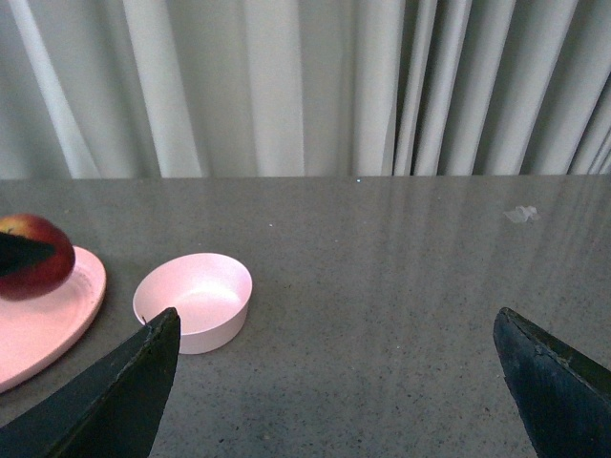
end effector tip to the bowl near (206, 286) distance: 14.3 inches.
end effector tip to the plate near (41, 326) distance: 16.4 inches.
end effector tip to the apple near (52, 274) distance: 12.3 inches.
